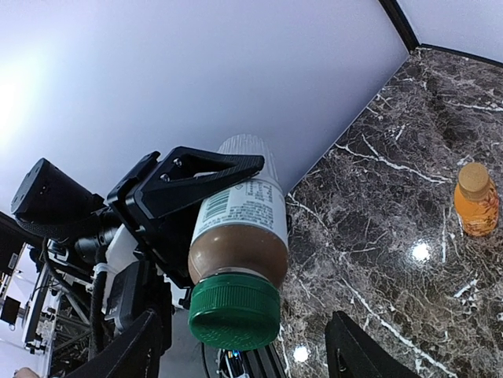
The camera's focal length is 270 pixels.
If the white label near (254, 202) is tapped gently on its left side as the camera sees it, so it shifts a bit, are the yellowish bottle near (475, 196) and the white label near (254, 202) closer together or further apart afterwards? Closer together.
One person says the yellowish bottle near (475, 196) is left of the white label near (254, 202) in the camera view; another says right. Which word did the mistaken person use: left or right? Left.
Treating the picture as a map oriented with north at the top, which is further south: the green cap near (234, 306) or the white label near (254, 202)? The green cap.
